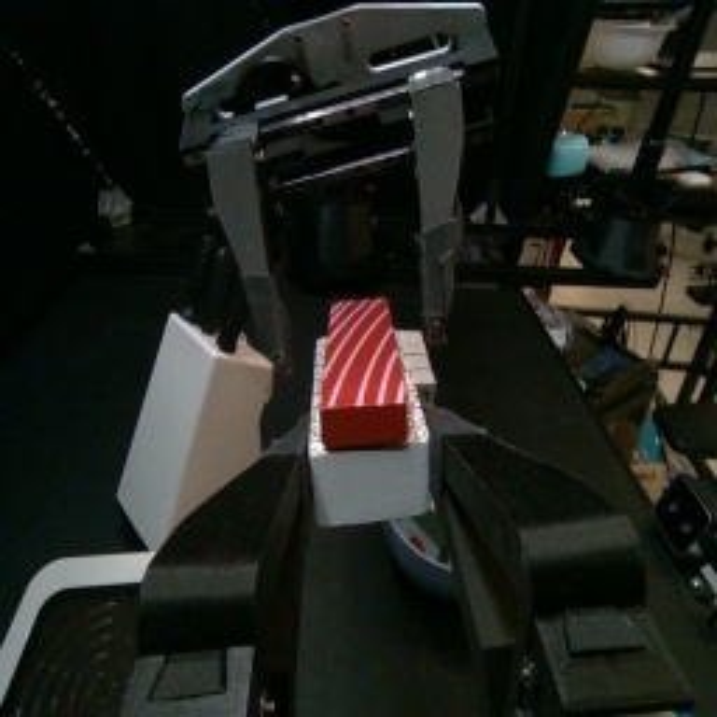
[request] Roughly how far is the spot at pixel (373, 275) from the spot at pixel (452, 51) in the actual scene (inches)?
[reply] approximately 20.5 inches
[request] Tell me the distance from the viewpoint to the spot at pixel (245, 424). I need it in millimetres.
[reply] approximately 338 millimetres
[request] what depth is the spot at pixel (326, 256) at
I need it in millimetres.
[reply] approximately 663 millimetres
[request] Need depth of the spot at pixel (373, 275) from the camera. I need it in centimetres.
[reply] approximately 70.4 centimetres
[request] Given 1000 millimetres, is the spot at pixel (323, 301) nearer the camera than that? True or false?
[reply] true
